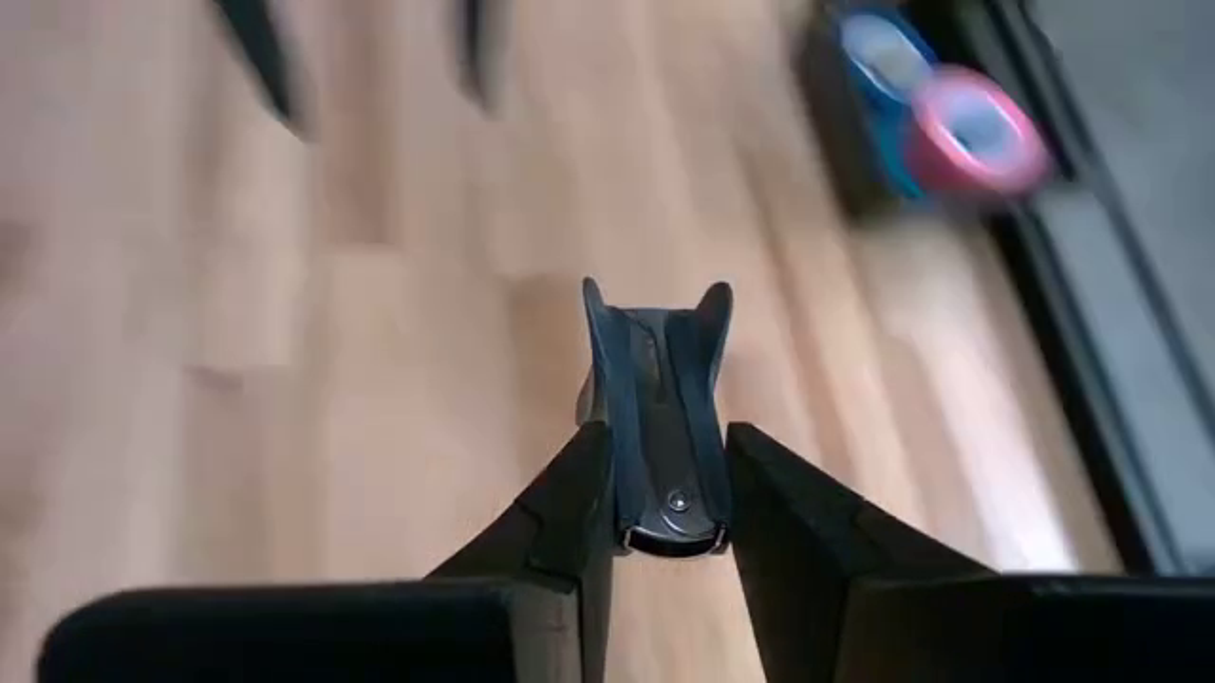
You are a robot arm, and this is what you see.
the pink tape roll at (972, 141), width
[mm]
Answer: Around 65 mm.
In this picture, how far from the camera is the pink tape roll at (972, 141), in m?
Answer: Around 0.306 m.
